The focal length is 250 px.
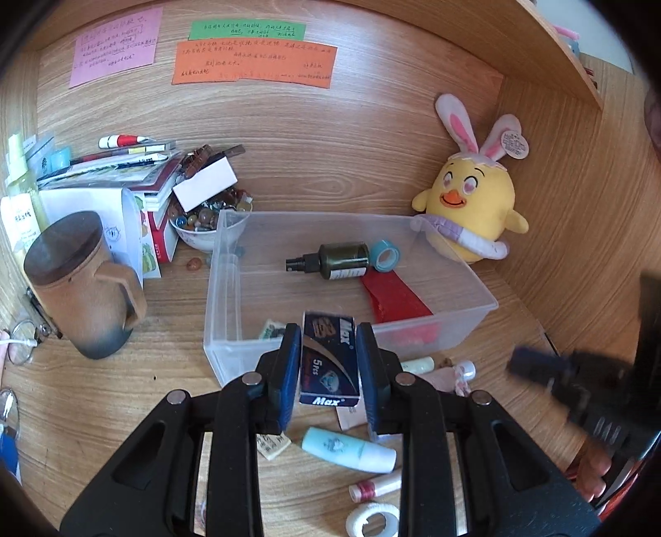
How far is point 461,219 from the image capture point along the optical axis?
32.8 cm

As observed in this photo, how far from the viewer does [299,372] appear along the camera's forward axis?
102mm

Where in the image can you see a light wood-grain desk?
(103, 405)

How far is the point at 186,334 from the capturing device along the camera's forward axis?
8.46 inches

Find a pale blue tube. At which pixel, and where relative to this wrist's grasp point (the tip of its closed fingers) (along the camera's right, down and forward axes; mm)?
(348, 450), offset (13, 100, 21)

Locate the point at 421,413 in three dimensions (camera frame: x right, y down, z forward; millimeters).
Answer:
(26, 41, 60)

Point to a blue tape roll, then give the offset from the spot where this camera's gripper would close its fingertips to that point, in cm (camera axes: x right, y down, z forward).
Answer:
(384,255), offset (7.1, -5.1, 19.6)

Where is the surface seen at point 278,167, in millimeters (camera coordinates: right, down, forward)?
(-75, -145, 340)

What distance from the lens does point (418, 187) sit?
0.432 m

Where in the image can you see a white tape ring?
(374, 518)

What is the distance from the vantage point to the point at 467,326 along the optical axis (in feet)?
0.735

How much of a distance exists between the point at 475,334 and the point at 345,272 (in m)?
0.186

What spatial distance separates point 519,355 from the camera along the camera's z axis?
0.458 feet

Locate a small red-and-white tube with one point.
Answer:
[375, 485]

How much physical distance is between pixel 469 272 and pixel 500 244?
122 millimetres

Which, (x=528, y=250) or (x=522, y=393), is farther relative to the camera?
(x=528, y=250)

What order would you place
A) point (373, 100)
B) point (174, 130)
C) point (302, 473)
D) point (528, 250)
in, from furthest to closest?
1. point (528, 250)
2. point (373, 100)
3. point (174, 130)
4. point (302, 473)

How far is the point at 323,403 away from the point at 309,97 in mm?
344

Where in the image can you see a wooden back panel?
(330, 136)

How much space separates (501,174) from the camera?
11.91 inches

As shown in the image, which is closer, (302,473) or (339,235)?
(302,473)

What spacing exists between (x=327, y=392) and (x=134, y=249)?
0.244 metres

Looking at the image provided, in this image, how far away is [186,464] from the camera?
0.148 feet
